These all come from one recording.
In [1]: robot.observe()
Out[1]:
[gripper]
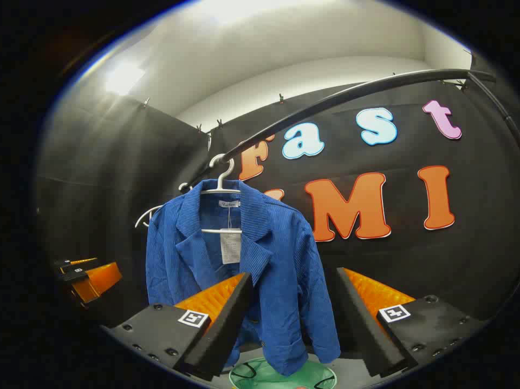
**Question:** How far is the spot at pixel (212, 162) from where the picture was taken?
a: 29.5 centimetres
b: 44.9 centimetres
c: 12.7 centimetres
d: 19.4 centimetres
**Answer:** b

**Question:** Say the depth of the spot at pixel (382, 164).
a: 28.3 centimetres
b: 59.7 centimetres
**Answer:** b

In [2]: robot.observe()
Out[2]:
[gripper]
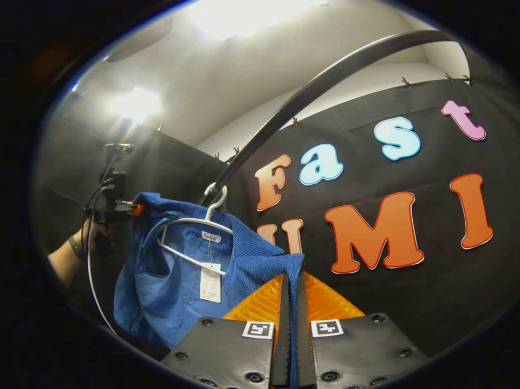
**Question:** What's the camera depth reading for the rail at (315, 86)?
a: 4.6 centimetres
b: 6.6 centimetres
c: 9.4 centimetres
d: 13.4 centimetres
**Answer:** d

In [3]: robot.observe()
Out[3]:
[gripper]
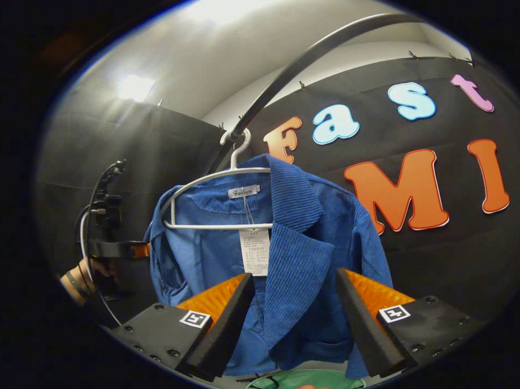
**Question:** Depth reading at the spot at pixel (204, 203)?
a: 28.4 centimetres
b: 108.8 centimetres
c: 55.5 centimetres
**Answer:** a

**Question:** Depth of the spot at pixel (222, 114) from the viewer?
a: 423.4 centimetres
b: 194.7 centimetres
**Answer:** b

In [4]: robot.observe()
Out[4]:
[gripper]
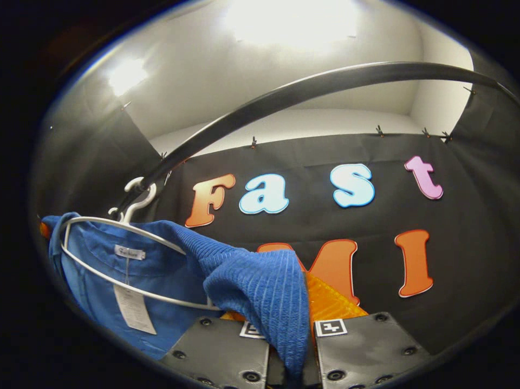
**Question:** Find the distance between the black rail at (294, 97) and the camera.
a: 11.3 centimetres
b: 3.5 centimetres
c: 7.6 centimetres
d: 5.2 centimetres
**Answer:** a

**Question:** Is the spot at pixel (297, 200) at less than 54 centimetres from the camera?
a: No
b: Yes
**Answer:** a

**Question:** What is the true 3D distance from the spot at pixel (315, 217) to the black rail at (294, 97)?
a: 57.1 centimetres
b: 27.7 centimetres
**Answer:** a

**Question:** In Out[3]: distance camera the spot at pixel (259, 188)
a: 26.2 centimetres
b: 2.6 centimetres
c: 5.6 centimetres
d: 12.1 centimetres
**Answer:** a

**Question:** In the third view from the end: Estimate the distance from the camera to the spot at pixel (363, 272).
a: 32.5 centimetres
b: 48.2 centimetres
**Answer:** b

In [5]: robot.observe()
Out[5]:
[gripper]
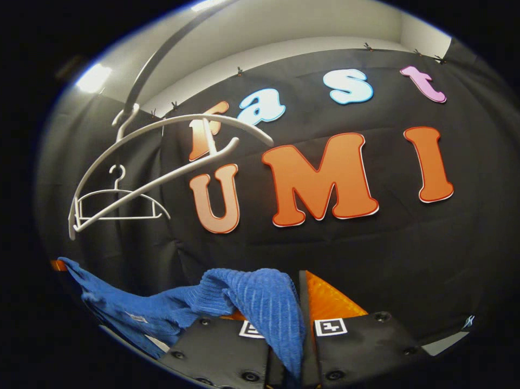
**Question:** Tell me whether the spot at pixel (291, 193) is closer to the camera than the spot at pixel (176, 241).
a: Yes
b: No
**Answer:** a

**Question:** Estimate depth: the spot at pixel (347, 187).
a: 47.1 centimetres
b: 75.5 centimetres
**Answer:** a

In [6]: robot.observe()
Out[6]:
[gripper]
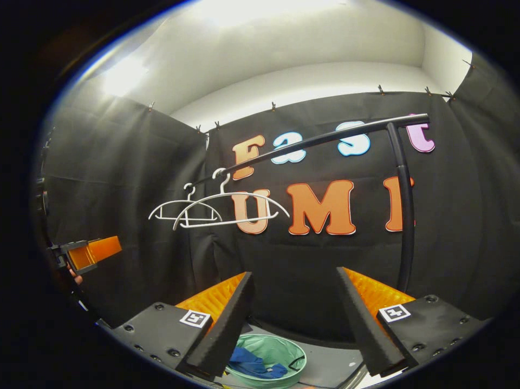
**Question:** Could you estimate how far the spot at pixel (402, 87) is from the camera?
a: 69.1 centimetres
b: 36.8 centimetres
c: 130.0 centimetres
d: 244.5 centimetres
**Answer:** a

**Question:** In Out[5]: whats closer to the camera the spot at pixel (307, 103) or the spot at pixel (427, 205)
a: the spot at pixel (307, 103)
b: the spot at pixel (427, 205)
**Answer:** b

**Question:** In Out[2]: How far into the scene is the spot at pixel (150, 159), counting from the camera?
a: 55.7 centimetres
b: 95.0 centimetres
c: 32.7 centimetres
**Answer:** b

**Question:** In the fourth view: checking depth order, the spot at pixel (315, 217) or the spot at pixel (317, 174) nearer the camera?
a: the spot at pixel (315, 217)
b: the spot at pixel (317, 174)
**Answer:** a

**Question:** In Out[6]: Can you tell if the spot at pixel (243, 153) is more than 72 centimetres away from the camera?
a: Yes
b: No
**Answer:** a

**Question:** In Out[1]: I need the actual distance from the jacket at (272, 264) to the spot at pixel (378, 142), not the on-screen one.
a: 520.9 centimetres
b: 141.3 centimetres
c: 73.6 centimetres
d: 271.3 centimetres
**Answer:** c

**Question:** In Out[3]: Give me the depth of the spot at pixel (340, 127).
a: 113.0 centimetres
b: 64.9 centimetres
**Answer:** b

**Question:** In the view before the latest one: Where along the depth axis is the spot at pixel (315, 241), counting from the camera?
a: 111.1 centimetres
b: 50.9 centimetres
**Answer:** b

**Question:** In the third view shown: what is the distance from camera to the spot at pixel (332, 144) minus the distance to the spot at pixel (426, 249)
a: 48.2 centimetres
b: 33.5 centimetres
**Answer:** b

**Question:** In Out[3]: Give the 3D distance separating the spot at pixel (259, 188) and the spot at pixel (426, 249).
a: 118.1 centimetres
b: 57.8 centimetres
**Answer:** b

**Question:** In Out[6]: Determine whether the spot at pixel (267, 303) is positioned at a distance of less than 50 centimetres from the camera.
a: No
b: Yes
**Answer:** a

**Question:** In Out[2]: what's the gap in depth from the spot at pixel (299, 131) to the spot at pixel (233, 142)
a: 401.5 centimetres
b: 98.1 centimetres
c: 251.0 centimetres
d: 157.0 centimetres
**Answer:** b

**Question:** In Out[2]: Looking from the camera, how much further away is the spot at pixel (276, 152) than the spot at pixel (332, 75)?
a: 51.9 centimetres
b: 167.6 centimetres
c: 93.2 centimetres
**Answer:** c

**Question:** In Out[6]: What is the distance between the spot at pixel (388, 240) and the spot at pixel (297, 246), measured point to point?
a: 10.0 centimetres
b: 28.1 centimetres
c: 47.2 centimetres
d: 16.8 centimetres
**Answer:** c

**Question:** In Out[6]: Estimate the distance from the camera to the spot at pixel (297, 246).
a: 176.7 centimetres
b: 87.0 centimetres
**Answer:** b

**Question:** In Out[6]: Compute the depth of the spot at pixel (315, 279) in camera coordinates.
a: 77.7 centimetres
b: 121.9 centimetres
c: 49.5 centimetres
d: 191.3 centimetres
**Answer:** a

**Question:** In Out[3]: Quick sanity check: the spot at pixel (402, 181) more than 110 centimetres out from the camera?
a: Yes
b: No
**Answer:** b

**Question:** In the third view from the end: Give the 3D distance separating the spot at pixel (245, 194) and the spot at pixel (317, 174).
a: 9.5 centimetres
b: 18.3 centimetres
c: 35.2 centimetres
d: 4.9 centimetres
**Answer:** c

